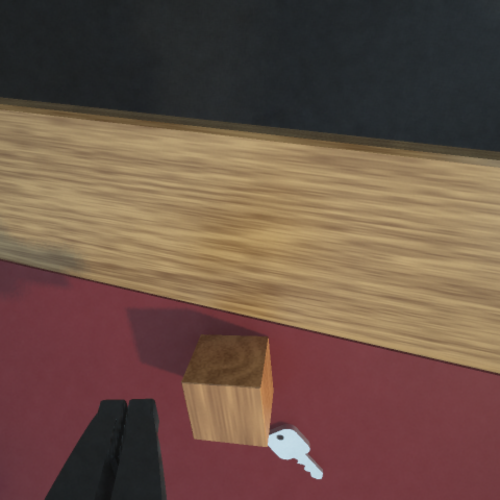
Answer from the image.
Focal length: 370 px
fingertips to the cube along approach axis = 15 millimeters
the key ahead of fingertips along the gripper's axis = 27 millimeters
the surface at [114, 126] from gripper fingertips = 108 millimeters
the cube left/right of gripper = right
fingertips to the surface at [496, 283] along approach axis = 32 millimeters
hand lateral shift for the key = right by 71 millimeters
